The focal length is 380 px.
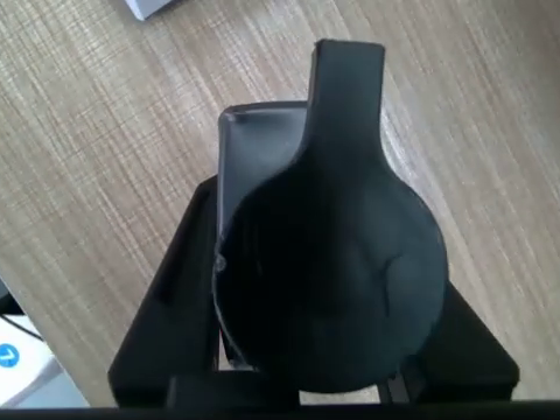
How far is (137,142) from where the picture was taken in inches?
6.93

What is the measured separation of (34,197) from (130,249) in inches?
2.06

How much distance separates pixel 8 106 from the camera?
0.556 ft

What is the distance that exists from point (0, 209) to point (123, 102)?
8.0 centimetres

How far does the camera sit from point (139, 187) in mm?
179

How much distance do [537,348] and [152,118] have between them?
8.80 inches

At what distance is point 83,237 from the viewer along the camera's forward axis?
179 millimetres

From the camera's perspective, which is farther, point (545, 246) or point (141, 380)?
point (545, 246)

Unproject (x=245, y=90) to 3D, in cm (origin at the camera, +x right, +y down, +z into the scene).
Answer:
(-1.6, -5.6, 17.8)

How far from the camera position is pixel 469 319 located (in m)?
0.084

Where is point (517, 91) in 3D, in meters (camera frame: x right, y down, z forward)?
(0.112, -0.056, 0.189)

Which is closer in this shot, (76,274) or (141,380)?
(141,380)

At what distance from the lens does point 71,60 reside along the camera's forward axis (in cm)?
16.9

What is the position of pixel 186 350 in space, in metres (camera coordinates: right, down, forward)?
(-0.018, 0.027, 0.071)

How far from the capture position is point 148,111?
6.89 inches

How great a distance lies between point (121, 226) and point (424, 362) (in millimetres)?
150

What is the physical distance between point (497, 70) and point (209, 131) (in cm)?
13.9

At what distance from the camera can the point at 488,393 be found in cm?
7.2

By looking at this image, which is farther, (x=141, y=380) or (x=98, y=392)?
(x=98, y=392)

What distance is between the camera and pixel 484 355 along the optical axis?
0.077 m

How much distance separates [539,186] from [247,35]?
0.518 feet
